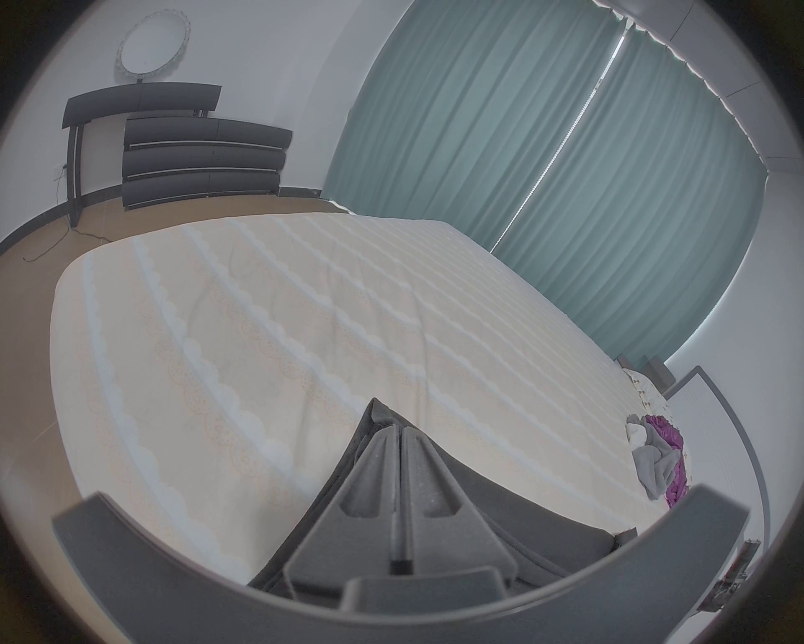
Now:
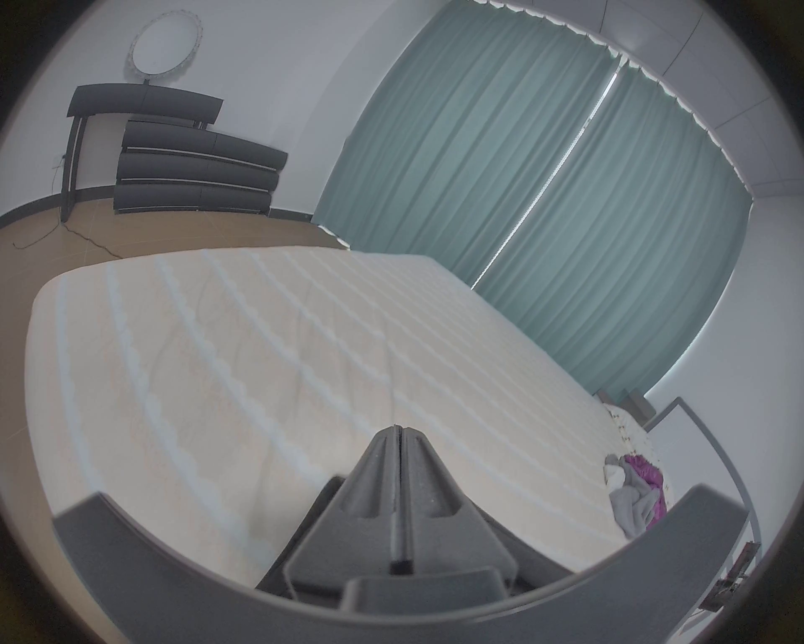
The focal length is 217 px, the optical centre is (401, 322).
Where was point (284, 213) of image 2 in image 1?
[293, 190]
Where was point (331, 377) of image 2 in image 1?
[364, 320]
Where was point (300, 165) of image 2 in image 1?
[304, 142]
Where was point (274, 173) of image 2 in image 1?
[280, 152]
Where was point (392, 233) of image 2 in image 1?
[404, 202]
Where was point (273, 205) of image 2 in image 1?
[282, 184]
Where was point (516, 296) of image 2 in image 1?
[535, 259]
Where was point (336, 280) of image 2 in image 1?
[358, 239]
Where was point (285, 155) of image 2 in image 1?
[290, 133]
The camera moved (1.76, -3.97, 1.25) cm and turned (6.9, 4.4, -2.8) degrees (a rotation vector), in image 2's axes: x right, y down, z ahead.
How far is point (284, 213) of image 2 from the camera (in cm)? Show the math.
Same point in image 1: (293, 190)
Lens distortion: too large to triangulate
Depth ≈ 177.4 cm
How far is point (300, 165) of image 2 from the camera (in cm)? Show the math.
Same point in image 1: (304, 142)
Lens distortion: too large to triangulate
Depth ≈ 161.0 cm
